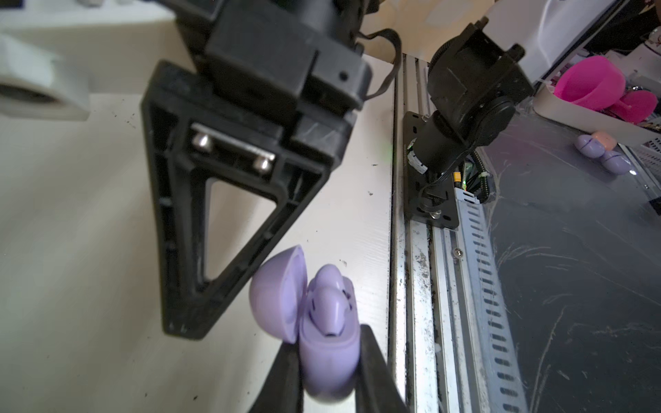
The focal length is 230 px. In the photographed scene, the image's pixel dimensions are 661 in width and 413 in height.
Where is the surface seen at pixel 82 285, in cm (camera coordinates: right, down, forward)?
(-19.4, 5.8, 18.0)

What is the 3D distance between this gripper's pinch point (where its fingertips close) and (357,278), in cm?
14.4

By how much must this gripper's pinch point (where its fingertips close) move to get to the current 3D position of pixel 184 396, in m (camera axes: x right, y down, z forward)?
(-0.102, 0.075, 0.068)

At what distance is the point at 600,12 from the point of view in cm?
17.0

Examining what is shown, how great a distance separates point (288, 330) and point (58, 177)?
283mm

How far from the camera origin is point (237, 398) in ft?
0.551

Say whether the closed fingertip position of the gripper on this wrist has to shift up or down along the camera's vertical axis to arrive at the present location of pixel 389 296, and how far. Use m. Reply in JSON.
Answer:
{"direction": "down", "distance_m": 0.037}

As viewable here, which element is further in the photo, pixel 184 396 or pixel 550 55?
pixel 550 55

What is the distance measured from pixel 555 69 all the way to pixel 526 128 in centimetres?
32.6

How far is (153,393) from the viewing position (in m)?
0.160

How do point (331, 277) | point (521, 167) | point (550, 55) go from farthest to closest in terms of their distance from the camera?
point (521, 167) > point (550, 55) > point (331, 277)

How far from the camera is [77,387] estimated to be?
153 millimetres

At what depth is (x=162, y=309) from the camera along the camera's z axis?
85 millimetres

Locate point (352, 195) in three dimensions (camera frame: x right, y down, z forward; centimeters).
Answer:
(2.8, -1.3, 28.6)

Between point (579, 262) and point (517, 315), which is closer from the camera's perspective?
point (517, 315)

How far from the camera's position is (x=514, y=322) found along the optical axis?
0.246m

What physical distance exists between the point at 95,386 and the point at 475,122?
36.4cm

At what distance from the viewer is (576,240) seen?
33.2cm

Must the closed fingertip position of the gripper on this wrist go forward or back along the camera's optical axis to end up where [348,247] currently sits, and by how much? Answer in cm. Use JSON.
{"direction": "forward", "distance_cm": 15.5}

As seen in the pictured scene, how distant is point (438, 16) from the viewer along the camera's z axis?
0.461m

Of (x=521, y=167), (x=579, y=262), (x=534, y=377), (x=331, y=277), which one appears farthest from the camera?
(x=521, y=167)

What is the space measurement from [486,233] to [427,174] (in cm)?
10.3

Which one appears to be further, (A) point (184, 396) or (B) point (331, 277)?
(A) point (184, 396)

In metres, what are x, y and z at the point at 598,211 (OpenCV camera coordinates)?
(0.440, 0.009, 0.378)

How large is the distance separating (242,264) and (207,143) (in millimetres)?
43

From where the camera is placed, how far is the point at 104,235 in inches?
7.84

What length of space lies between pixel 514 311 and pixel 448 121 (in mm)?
207
